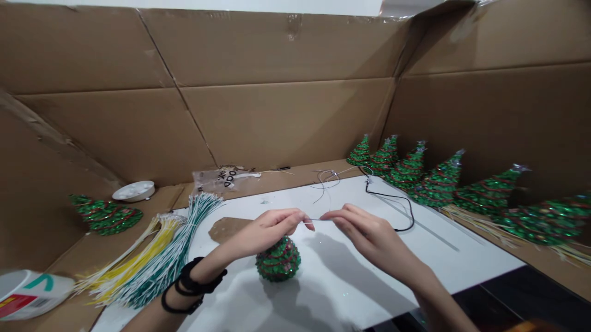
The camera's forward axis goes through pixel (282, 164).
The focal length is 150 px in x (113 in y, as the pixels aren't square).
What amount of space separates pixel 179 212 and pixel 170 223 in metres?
0.082

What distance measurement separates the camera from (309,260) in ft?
1.083

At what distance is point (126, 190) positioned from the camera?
0.518 metres

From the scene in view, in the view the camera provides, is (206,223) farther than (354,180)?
No

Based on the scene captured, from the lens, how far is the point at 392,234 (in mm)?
181

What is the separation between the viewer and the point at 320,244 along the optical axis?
0.358 meters

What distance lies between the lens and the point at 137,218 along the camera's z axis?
45.2 cm

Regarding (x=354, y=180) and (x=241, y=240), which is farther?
(x=354, y=180)

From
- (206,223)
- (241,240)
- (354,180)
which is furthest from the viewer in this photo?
(354,180)

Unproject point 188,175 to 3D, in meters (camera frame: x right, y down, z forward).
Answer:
(-0.393, 0.063, 0.609)

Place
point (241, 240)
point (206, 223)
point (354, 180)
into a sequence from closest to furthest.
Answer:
point (241, 240) < point (206, 223) < point (354, 180)

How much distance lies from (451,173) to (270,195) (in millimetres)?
529

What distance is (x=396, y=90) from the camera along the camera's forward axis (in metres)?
0.545

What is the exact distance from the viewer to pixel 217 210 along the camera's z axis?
484mm

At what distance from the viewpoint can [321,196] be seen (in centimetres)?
52.3

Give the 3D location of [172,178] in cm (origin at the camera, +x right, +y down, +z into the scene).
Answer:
(-45.0, 7.7, 59.8)

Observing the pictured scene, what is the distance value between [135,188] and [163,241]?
0.314 meters

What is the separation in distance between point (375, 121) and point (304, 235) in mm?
677

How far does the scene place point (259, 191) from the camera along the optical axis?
1.796 feet

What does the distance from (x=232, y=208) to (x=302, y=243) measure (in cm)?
25.8

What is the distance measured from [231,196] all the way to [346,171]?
496 millimetres

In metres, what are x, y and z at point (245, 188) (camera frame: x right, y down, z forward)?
(-0.143, 0.124, 0.566)
